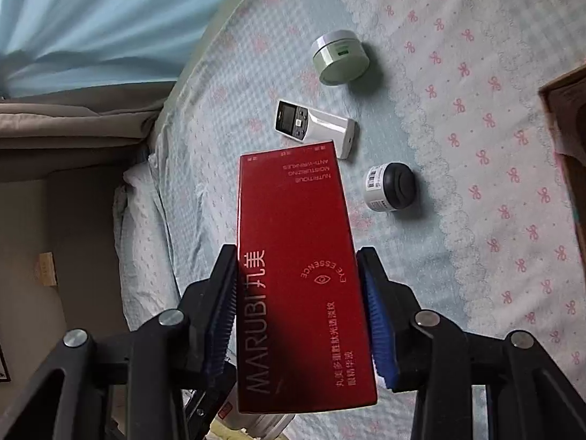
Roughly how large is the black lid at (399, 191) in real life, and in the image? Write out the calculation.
True span ≈ 5.2 cm
Endpoints: (399, 162), (399, 209)
Span in pixels = 209 - 162 = 47 px
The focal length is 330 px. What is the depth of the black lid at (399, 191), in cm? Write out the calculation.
Depth = focal length * true span / span in pixels = 330 * 5.2 / 47 = 36.5 cm
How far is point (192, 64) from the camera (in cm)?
85.4
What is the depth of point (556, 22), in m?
0.216
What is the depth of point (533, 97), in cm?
25.2
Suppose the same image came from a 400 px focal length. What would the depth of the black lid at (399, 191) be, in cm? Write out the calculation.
Depth = focal length * true span / span in pixels = 400 * 5.2 / 47 = 44.3 cm
